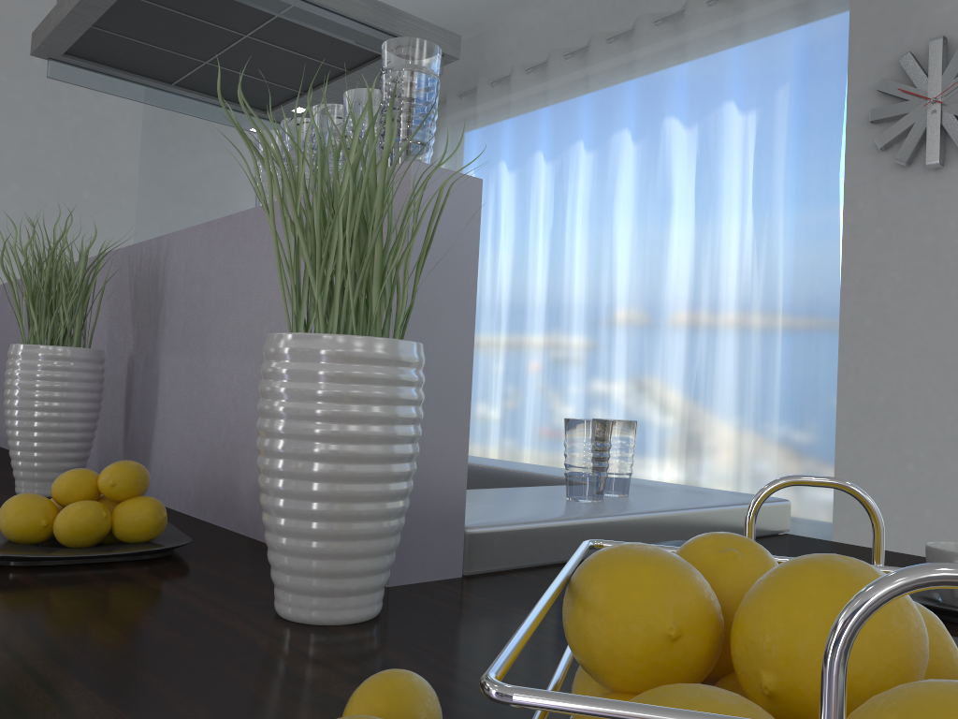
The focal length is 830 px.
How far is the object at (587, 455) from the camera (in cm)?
121.7
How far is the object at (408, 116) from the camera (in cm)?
97.4
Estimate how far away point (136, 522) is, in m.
0.92
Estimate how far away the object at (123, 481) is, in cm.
95.7
